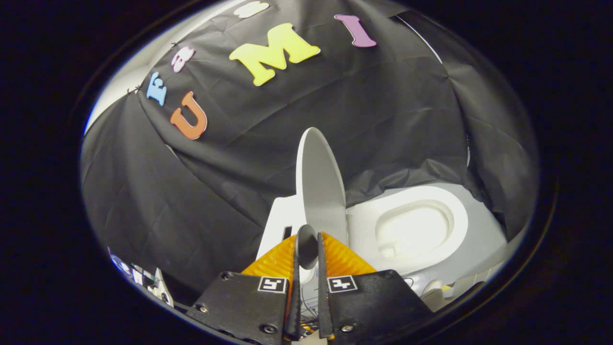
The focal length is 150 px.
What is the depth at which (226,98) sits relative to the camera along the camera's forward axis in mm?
644

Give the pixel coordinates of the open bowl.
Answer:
(412, 232)

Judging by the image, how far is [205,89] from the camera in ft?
1.934

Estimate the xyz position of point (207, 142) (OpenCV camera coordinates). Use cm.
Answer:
(-65.9, -23.4, 79.7)

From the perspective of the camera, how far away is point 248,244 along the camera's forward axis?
0.975 metres

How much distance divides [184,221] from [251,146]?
72.7 centimetres

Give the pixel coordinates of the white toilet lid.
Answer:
[318,182]

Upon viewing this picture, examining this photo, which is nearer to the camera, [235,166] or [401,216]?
[401,216]

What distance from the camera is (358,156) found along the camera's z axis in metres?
0.857

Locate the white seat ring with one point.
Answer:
(433, 206)

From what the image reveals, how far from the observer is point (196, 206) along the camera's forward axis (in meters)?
0.789

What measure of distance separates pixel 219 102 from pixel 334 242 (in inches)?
36.11

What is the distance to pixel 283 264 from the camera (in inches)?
3.60

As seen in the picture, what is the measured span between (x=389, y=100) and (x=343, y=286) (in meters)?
0.863

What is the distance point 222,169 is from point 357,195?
3.127 feet

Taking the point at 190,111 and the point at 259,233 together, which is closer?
the point at 190,111

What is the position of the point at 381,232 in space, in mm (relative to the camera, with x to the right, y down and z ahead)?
(274, 257, 511)

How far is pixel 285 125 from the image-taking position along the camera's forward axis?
29.57 inches

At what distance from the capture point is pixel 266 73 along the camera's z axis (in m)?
0.564

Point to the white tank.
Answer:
(280, 218)
